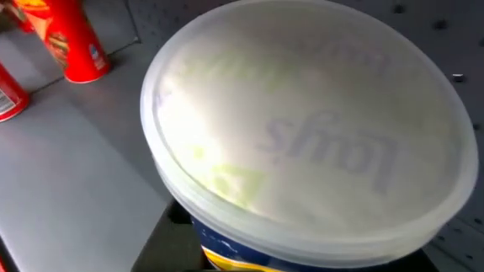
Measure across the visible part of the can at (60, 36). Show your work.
Actual span ≈ 6.2 cm
Edge pixels: (46, 46), (87, 19)
Apparent span = √((87 − 46)² + (46 − 19)²) = 49 px
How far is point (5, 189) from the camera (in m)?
0.30
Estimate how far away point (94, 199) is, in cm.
29.1
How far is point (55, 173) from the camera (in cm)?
31.0
